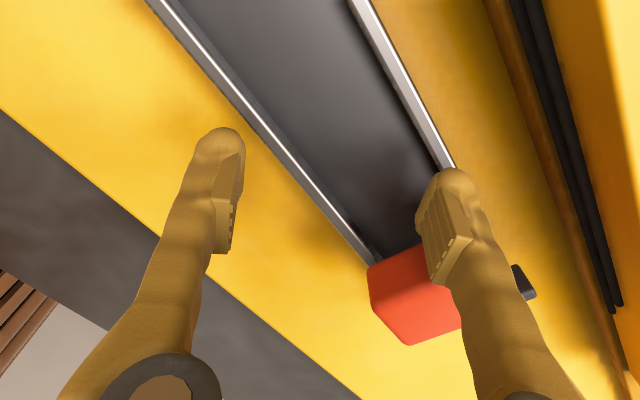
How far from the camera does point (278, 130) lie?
0.463 feet

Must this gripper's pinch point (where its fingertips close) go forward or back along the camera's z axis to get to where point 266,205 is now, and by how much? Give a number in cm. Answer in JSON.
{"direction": "forward", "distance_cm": 4.9}

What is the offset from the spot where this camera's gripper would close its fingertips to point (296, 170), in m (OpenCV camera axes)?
(-0.016, -0.006, 0.010)

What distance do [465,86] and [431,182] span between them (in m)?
0.049

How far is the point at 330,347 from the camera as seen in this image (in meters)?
0.260

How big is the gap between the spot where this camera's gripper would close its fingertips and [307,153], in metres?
0.024

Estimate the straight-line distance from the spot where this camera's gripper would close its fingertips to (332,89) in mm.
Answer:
37

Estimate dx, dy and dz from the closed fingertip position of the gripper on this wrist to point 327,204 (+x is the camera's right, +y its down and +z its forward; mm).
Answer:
(-3, 9, 20)

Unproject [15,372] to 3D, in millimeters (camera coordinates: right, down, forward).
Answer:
(-882, 500, 998)

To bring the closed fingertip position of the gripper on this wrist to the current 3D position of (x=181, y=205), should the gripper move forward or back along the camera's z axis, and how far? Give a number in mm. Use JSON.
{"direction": "back", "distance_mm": 43}

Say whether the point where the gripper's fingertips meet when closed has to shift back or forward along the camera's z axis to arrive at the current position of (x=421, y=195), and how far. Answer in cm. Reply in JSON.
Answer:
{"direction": "forward", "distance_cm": 2.9}

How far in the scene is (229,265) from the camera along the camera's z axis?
21.0 centimetres

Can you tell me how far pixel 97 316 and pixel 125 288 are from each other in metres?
0.044

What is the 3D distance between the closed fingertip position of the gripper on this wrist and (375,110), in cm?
3.4

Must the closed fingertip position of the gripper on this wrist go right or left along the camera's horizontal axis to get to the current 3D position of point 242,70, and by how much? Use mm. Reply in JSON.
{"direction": "left", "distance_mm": 36}

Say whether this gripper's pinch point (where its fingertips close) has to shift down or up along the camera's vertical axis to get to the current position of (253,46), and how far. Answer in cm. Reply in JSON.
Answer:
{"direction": "up", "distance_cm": 5.0}

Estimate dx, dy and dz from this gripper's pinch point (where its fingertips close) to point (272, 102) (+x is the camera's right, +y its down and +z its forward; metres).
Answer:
(-0.025, -0.032, 0.003)

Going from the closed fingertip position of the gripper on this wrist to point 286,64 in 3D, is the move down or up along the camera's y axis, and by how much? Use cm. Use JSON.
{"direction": "up", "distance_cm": 4.4}

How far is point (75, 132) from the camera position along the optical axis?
0.527 ft

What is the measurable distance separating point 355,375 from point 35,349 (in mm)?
1238
